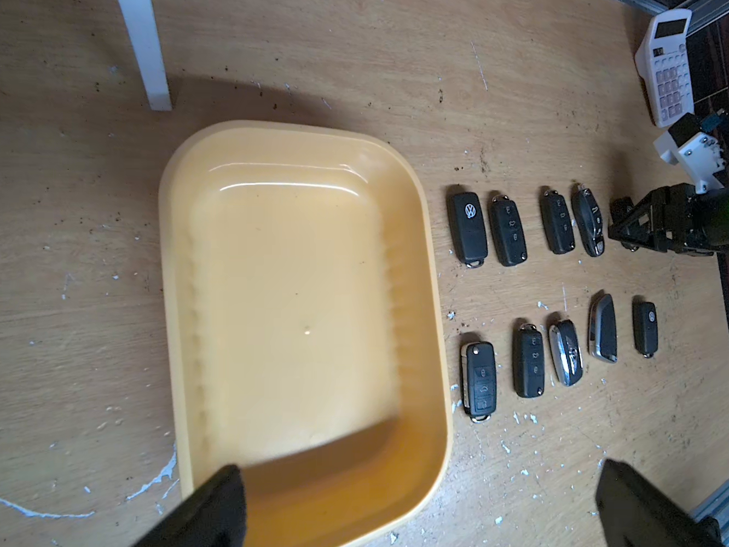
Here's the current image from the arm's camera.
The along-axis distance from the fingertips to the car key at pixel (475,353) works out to 217 mm.
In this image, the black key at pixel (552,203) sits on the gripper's right.
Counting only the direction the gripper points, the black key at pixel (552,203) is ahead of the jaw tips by 351 mm.
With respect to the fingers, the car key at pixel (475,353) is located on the right.
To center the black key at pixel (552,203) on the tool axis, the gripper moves 157 mm to the right and 38 mm down.
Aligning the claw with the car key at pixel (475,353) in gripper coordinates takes 56 mm to the right and 134 mm down.
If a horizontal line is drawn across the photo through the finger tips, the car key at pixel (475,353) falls above it.
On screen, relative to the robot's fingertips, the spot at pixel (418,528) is lower.
